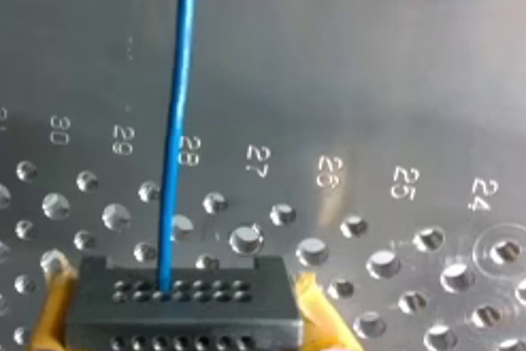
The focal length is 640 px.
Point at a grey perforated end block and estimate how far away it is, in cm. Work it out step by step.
Position in the image: (226, 315)
Opposite edges: (71, 309), (297, 309)
Size in pixels = 297 − 71 = 226 px
Physical size ≈ 3.9 cm
Distance from the camera = focal length × physical size ÷ size in pixels = 640 × 3.9 ÷ 226 = 11.0 cm
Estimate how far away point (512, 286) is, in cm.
17.8
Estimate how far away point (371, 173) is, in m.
0.176
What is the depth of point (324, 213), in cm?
18.3
